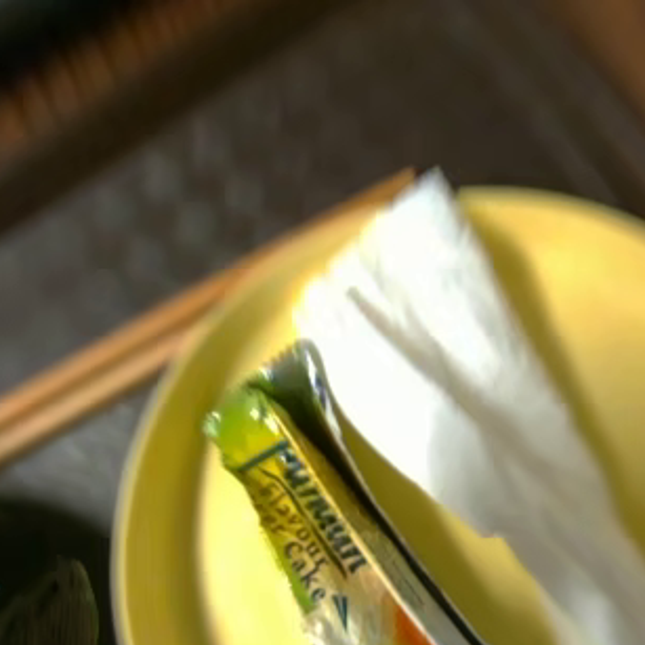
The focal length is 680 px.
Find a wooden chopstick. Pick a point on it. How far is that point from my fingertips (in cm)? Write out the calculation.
Where the fingertips would meet: at (419, 625), depth ≈ 9.5 cm
Wooden chopstick: at (125, 358), depth ≈ 19.1 cm
Forward = object depth − fingertip depth = 19.1 − 9.5 = 9.6 cm
Right of the fingertips ≈ -8.3 cm
Down from the fingertips ≈ -4.0 cm
Straight-line distance = √(forward² + right² + down²) = √(9.6² + (-8.3)² + (-4.0)²) = 13.3 cm
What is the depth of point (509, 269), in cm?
17.7
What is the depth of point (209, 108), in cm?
20.2
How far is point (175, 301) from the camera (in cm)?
19.4
